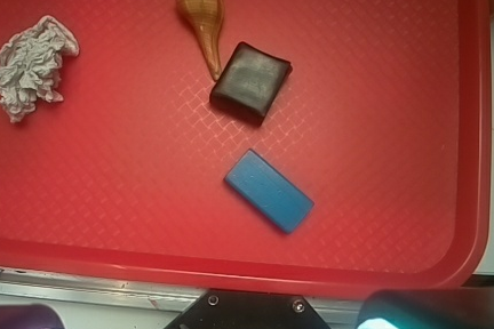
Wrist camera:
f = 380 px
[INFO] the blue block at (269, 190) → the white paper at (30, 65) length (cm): 20.2
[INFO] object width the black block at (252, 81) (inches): 1.7
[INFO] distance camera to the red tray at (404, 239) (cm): 28.5
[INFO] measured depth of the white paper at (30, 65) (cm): 27.9
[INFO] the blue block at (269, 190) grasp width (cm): 3.1
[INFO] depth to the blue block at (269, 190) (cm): 27.8
